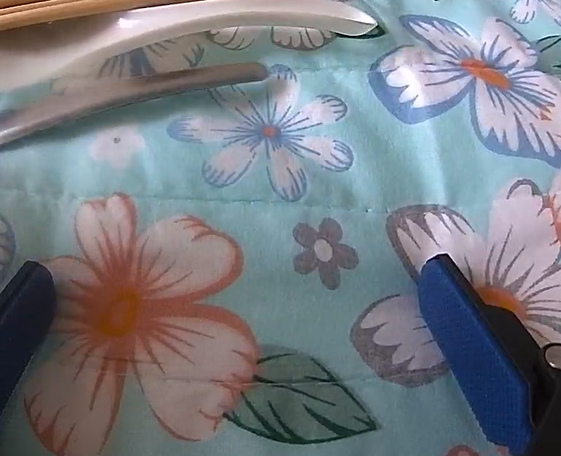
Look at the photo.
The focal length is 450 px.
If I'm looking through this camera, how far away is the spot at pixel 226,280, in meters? 0.108
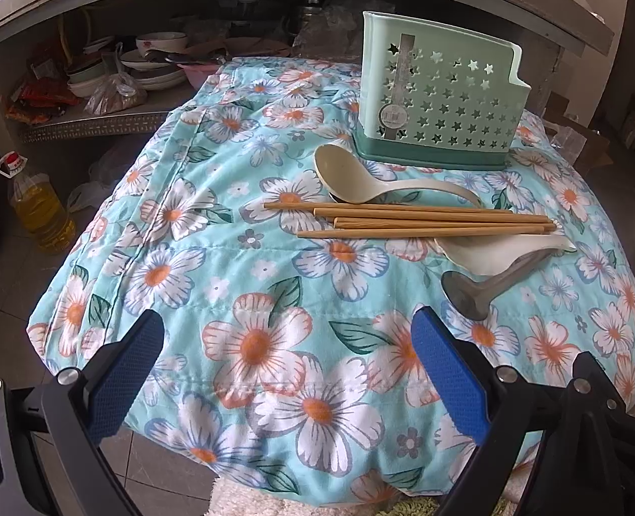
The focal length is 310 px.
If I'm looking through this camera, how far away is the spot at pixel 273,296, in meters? 0.197
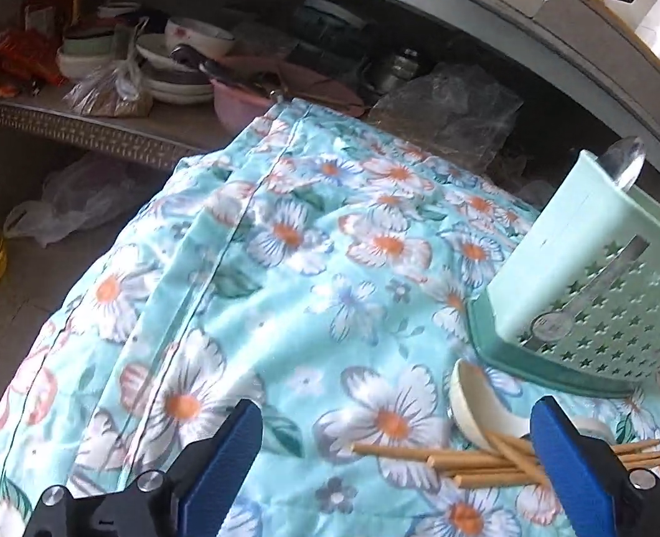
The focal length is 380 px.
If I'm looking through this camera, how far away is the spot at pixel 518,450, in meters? 0.171
